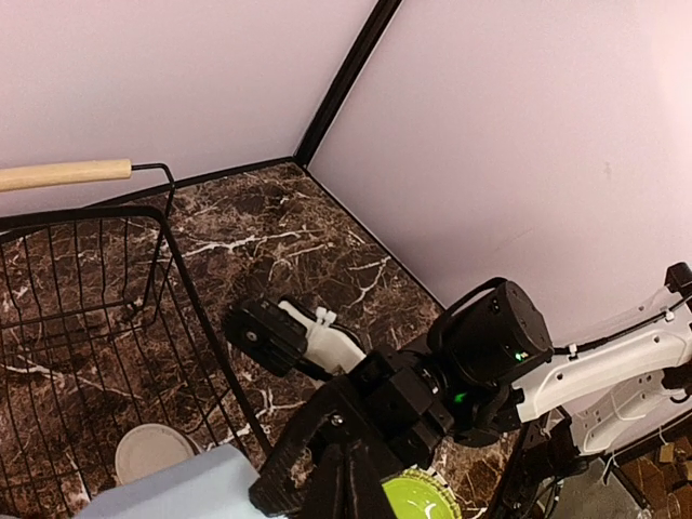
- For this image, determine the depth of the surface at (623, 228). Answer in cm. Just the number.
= 50
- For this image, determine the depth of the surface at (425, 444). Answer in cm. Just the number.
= 17
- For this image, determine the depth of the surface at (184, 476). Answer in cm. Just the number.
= 14
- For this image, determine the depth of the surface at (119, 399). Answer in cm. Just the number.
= 33
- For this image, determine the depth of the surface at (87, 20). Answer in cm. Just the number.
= 28
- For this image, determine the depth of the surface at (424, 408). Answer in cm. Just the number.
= 18
